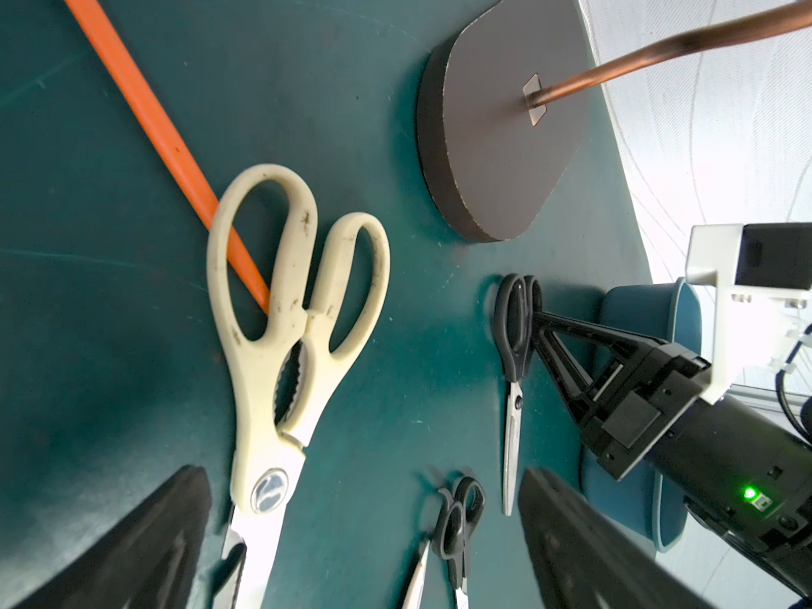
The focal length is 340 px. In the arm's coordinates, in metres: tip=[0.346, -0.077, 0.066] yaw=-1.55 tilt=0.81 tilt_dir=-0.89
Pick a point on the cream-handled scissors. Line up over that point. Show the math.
Cream-handled scissors: at (267, 464)
Where the gripper would land: (289, 435)
Gap right in the picture ≈ -0.009 m
Gap up in the picture ≈ -0.007 m
Picture right, in the arm's axes = (cos(yaw), sin(yaw)) = (cos(-1.55), sin(-1.55)) = (0.021, -1.000)
Picture up, in the arm's axes = (-sin(yaw), cos(yaw)) = (1.000, 0.021)
Move = gap right × picture right + gap up × picture up = -0.009 × (0.021, -1.000) + (-0.007) × (1.000, 0.021) = (-0.007, 0.009) m
New position = tip + move = (0.346, -0.077) + (-0.007, 0.009) = (0.339, -0.068) m
Length of the move = √((-0.007)² + 0.009²) = 0.011 m
Lined up before the move (within 0.02 m)? 0.011 < 0.02, so yes
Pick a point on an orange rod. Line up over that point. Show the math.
Orange rod: at (108, 45)
Where the gripper would land: (289, 435)
Gap right in the picture ≈ -0.054 m
Gap up in the picture ≈ 0.118 m
Picture right, in the arm's axes = (cos(yaw), sin(yaw)) = (cos(-1.55), sin(-1.55)) = (0.021, -1.000)
Picture up, in the arm's axes = (-sin(yaw), cos(yaw)) = (1.000, 0.021)
Move = gap right × picture right + gap up × picture up = -0.054 × (0.021, -1.000) + 0.118 × (1.000, 0.021) = (0.117, 0.056) m
New position = tip + move = (0.346, -0.077) + (0.117, 0.056) = (0.463, -0.021) m
Length of the move = √(0.117² + 0.056²) = 0.130 m
Lined up before the move (within 0.02 m)? 0.130 ≥ 0.02, so no
